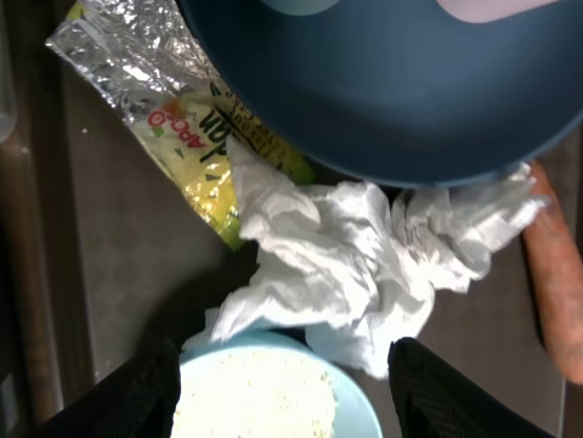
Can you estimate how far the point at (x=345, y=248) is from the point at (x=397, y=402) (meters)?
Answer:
My estimate is 0.088 m.
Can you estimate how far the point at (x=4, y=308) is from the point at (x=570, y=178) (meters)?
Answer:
My estimate is 0.302 m.
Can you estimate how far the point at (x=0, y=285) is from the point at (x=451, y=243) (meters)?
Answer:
My estimate is 0.200 m.
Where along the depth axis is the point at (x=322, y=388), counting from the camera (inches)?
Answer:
8.1 in, roughly.
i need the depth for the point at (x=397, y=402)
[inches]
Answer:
I'd estimate 3.6 in.
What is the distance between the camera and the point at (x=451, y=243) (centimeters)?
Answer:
The point at (x=451, y=243) sits about 17.1 cm away.
